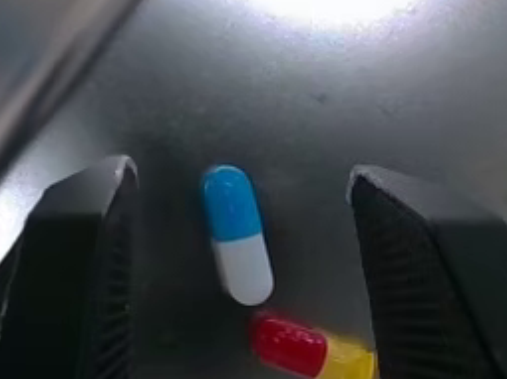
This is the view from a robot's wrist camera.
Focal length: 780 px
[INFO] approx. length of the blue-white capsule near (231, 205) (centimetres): 2.3
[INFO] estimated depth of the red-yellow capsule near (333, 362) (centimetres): 11.9
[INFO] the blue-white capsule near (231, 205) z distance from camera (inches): 4.7
